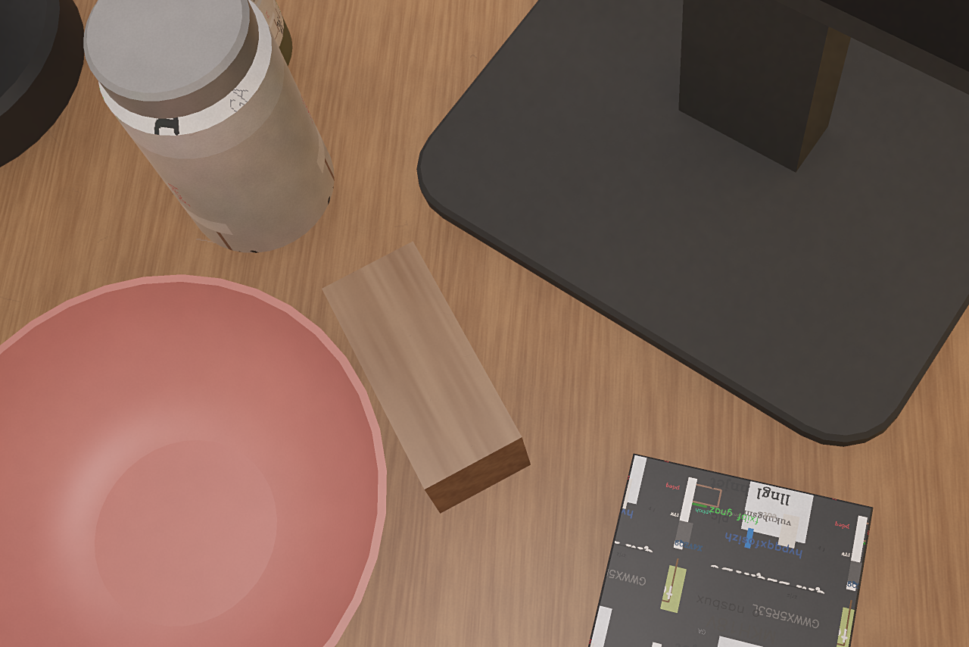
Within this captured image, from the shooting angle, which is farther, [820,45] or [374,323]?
[374,323]

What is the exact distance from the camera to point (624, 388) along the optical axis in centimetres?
48.3

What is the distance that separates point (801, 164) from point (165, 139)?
0.810 feet

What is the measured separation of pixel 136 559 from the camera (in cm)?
47.6

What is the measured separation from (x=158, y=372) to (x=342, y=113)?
0.461ft

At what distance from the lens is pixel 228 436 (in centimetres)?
49.0

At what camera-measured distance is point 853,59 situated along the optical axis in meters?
0.513

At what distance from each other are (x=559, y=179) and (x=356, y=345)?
0.113 meters

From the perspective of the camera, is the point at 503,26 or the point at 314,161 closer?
the point at 314,161

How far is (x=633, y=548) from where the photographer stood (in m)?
0.433

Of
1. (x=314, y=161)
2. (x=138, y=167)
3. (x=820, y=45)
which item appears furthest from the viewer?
(x=138, y=167)

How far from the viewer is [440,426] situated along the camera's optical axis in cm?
44.7

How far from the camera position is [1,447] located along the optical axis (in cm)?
47.6

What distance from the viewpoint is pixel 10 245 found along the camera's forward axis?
541 mm

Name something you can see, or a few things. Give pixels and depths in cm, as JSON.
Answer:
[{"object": "block", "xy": [427, 377], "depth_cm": 45.5}]

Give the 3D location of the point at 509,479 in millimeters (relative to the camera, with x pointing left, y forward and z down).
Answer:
(-10, 475, 59)

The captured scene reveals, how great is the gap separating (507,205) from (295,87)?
0.098 metres

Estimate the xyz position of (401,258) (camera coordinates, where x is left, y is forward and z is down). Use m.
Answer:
(0.032, 0.474, -0.025)
